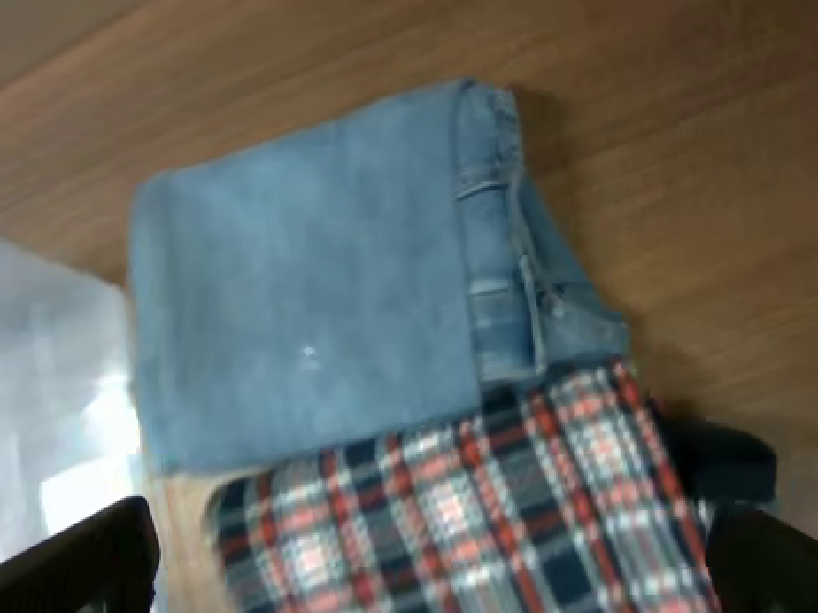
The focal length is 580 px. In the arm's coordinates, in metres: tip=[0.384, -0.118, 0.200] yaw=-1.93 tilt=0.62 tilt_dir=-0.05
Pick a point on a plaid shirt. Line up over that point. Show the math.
Plaid shirt: pixel (470, 530)
Going straight down, the gripper lands at: (525, 454)
Gap right in the image ≈ -0.025 m
Gap up in the image ≈ -0.034 m
Image right, in the arm's axes = (cos(yaw), sin(yaw)) = (cos(-1.93), sin(-1.93)) = (-0.352, -0.936)
Image up, in the arm's axes = (-sin(yaw), cos(yaw)) = (0.936, -0.352)
Move = gap right × image right + gap up × image up = -0.025 × (-0.352, -0.936) + (-0.034) × (0.936, -0.352) = (-0.023, 0.035) m
Target = tip + move = (0.384, -0.118) + (-0.023, 0.035) = (0.361, -0.083) m
Length of the move = √((-0.023)² + 0.035²) = 0.042 m
Already lined up (within 0.02 m)? 0.042 ≥ 0.02, so no
